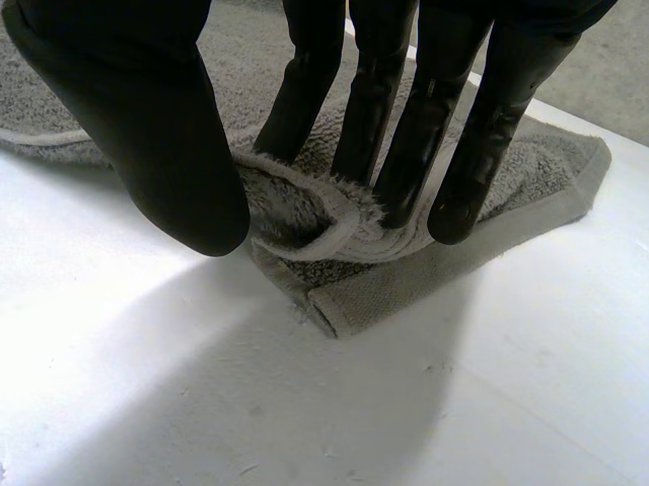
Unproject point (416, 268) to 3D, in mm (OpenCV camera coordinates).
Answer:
(38, 12, 159)

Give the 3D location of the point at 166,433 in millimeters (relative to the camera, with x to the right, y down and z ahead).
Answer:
(-36, 45, 92)

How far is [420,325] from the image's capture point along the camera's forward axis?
139mm

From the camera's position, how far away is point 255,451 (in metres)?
0.094

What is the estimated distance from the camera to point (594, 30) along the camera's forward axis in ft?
1.610

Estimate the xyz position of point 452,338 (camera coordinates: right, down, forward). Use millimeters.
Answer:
(46, 34, 138)

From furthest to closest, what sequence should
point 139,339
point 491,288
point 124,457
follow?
point 491,288 > point 139,339 > point 124,457

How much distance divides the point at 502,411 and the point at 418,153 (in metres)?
0.086

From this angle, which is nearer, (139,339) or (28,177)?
(139,339)

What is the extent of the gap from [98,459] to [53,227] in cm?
7.9

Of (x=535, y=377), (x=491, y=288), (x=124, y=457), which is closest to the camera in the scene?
(x=124, y=457)

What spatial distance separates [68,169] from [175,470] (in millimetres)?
120

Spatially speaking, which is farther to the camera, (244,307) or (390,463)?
(244,307)

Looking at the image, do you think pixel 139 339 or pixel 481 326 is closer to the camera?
pixel 139 339

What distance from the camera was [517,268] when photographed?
183 mm

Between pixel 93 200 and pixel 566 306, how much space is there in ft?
0.637

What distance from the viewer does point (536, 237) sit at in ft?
0.688

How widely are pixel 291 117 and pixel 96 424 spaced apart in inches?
4.37

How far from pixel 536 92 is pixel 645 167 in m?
0.190

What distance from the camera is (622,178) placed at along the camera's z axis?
0.349 metres

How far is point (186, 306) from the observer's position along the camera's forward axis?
0.388 ft

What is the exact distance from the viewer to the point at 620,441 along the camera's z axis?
0.126 metres

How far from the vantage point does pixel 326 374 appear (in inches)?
4.49
